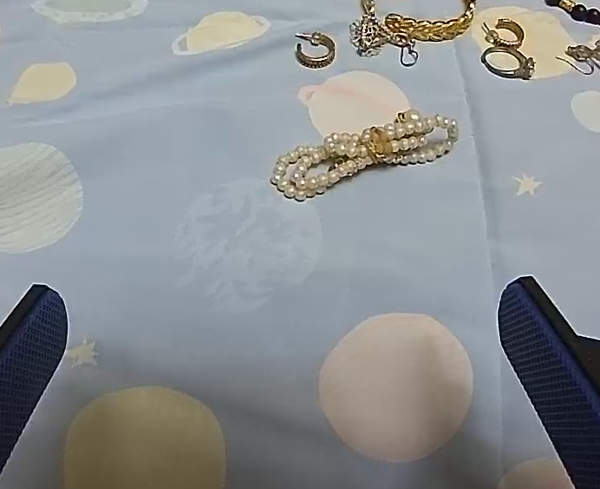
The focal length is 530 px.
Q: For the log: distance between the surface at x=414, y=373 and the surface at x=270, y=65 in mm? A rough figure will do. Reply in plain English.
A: About 142 mm, straight-line.
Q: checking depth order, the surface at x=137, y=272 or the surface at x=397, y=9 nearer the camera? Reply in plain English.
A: Closer: the surface at x=137, y=272
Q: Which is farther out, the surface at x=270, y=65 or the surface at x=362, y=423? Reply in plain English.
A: The surface at x=270, y=65 sits farther back.
